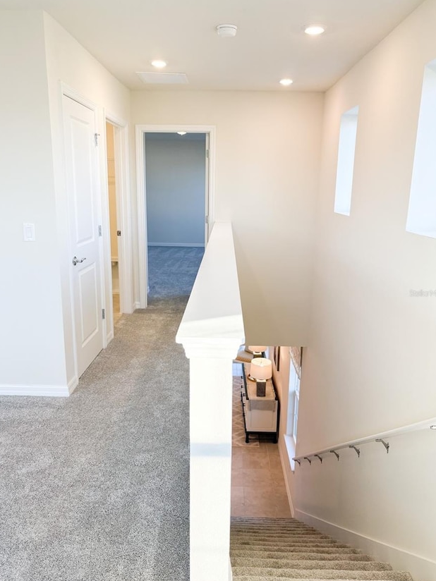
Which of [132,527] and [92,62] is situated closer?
[132,527]

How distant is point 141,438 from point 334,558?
1265 mm

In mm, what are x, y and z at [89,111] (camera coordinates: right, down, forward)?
(-998, -1391, 3328)

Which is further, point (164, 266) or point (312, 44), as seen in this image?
point (164, 266)

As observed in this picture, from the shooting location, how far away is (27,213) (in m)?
2.74

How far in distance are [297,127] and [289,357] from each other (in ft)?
11.3

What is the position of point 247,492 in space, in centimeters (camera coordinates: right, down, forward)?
(42, 281, 592)

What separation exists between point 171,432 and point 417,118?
2301mm

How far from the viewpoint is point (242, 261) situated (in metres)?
5.13

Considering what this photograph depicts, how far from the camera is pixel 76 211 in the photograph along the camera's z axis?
312cm

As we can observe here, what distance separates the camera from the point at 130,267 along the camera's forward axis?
4.90 metres

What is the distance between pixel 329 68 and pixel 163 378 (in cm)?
294

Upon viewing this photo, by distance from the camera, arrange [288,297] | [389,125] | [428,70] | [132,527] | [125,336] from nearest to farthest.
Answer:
[132,527] < [428,70] < [389,125] < [125,336] < [288,297]

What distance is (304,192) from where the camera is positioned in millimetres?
4918

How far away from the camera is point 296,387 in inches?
254

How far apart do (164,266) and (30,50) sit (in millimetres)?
5522

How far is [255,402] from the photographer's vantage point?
283 inches

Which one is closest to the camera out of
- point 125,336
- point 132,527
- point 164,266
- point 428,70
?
point 132,527

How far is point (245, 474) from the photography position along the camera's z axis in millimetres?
6354

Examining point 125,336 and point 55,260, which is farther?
point 125,336

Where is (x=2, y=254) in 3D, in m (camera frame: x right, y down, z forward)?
(-1.41, -0.23, 2.80)

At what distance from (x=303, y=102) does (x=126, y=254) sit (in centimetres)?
257

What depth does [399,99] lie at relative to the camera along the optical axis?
8.55ft
